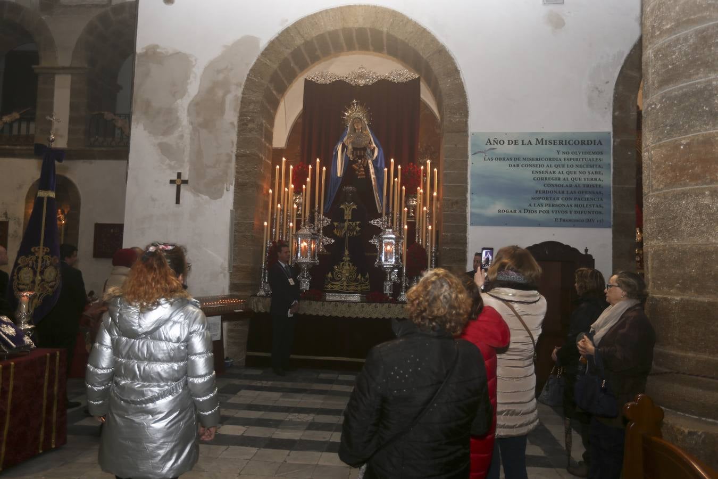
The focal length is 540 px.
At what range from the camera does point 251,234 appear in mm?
7035

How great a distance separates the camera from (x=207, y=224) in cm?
706

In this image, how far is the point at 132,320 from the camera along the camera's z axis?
2.22 meters

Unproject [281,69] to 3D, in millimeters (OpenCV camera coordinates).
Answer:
(-1044, -2293, 7297)

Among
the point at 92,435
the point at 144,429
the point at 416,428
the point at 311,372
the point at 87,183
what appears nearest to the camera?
the point at 416,428

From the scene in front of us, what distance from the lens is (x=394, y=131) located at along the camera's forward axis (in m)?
9.29

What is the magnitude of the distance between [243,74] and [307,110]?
246 centimetres

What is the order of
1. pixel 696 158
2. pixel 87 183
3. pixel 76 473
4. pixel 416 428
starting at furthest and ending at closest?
1. pixel 87 183
2. pixel 76 473
3. pixel 696 158
4. pixel 416 428

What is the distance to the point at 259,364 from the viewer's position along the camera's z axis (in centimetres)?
671

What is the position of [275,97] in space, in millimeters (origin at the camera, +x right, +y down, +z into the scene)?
(-1157, -1977, 7516)

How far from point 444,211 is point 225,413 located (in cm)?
355

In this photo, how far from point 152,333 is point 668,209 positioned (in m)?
2.57

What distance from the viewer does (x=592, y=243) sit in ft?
21.3

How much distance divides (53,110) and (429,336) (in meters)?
12.3

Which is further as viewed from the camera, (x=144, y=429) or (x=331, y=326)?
(x=331, y=326)

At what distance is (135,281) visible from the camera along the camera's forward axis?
224 centimetres

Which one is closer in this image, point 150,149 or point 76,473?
point 76,473

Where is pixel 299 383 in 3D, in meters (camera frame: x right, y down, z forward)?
(-0.65, 1.56, 5.86)

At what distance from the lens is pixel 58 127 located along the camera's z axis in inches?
452

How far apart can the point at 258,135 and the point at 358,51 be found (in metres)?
1.98

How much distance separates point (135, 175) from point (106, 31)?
6415 mm

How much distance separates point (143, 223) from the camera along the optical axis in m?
7.16

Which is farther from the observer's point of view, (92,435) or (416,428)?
(92,435)
